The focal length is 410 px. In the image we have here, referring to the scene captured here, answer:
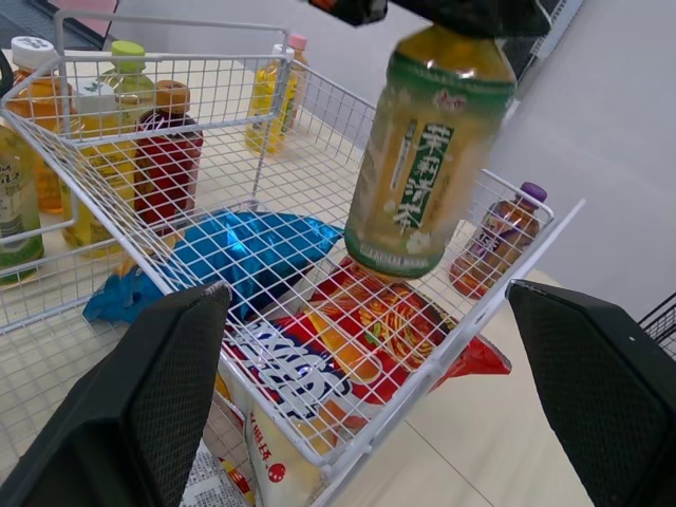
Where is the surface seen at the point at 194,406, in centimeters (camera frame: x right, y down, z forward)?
(-2.7, 2.8, 7.7)

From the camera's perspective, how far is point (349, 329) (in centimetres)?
28.4

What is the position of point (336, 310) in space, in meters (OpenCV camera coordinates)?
(-0.003, 0.039, 0.294)

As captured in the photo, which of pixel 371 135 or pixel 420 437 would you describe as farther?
pixel 420 437

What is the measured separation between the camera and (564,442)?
80 mm

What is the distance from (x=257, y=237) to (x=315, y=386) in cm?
12.1

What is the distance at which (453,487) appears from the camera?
321mm

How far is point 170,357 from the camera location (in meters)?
0.07

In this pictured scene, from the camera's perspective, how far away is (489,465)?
348 mm

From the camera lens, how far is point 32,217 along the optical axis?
0.32 meters

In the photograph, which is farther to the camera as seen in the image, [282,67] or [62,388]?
[282,67]

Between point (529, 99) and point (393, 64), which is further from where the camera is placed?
point (529, 99)

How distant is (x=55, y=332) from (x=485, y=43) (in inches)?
13.43

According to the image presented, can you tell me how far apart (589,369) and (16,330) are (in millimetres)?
365

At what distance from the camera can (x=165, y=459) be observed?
6.5cm

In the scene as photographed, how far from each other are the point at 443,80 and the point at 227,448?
24.8 centimetres

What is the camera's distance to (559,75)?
68.0 centimetres
